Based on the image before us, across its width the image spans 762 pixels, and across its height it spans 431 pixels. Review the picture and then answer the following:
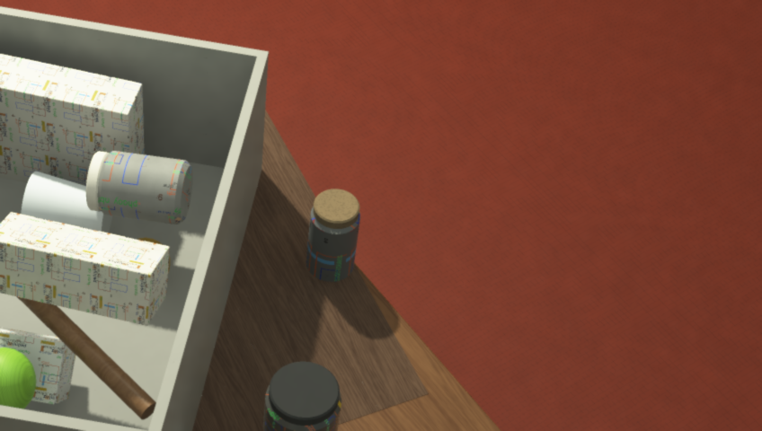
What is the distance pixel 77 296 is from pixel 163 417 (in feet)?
0.730

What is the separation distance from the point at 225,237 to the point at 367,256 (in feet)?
3.450

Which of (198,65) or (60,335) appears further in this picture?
(198,65)

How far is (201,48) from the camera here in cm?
185.7

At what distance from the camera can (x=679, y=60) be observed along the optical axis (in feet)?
10.637

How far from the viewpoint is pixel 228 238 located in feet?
5.814

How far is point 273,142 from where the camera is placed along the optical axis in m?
2.063

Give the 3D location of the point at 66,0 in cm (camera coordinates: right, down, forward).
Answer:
(-68.6, -46.9, 316.9)

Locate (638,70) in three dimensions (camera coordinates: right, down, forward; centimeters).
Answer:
(56.8, -32.0, 320.6)

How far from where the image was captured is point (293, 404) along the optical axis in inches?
62.86

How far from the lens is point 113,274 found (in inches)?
63.24

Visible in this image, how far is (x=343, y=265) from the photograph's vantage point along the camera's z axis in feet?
6.164

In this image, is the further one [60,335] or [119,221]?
[119,221]

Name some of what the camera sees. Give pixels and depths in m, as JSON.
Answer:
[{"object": "box", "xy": [82, 268], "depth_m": 1.611}]

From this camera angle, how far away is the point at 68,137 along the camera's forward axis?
1.879 meters

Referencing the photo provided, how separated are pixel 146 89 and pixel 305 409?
552 mm

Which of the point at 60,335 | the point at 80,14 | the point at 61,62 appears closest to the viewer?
the point at 60,335

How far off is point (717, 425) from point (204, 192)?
1116mm
